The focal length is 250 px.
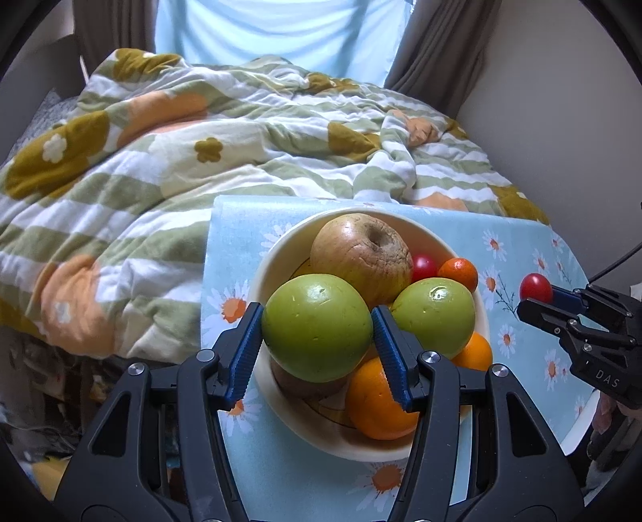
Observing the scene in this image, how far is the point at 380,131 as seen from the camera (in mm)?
713

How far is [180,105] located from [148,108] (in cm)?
8.9

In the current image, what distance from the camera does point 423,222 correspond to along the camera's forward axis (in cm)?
27.5

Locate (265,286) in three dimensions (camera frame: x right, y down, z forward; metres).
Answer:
(-0.035, 0.027, 0.160)

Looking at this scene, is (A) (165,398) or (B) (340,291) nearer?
(A) (165,398)

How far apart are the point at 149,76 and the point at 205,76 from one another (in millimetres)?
208

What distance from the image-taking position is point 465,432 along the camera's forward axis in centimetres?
14.7

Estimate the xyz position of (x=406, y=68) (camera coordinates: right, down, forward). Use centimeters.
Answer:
(47.7, -96.7, 103.9)

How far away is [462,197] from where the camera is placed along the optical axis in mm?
597

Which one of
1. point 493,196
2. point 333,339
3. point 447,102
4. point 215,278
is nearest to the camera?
point 333,339

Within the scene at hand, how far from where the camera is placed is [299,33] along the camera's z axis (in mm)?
921

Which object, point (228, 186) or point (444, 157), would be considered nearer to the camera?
point (228, 186)

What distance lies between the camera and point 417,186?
63.2 centimetres

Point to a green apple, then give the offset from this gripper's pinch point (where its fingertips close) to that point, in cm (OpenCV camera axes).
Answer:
(317, 327), offset (0.0, -0.3, -4.0)

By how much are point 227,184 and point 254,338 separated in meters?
0.443

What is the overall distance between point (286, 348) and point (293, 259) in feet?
0.328

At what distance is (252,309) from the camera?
10.8 cm

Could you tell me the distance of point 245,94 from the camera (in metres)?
0.625
